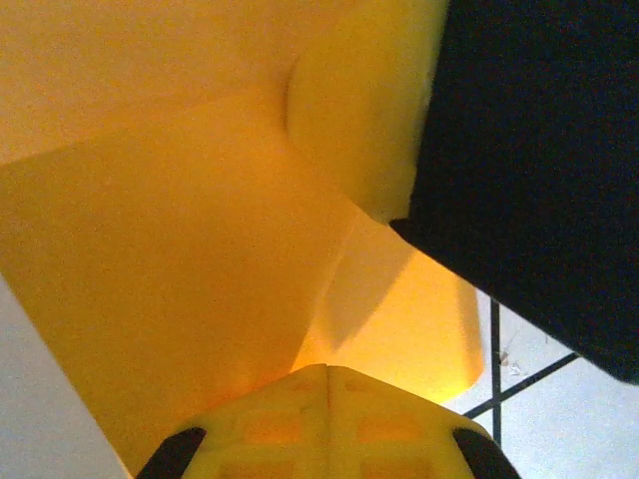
[request] Less than 4.9 cm between the lens and the surface at (189,303)? Write 1 for yes and 0 for no.
[reply] 0
[request] Could you tell me how far apart the surface at (189,303) and the surface at (80,197) really are? Answer in cm.
[reply] 2.8 cm.
[request] what depth is the surface at (80,197) at
Answer in cm.
[reply] 6.8 cm.
[request] Could you tell me how far apart the surface at (485,422) and the surface at (236,19) really are? Answer in cm.
[reply] 13.6 cm.
